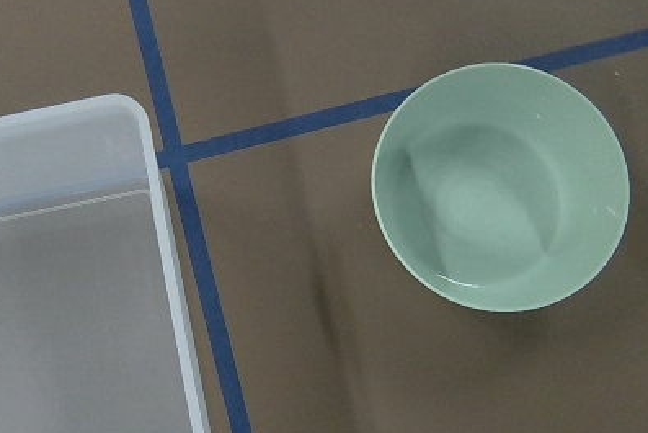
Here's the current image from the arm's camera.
Would a 3 inches slot accommodate the bowl widthwise? (yes/no)
No.
the depth at the bowl? Use inches.
15.9 inches.
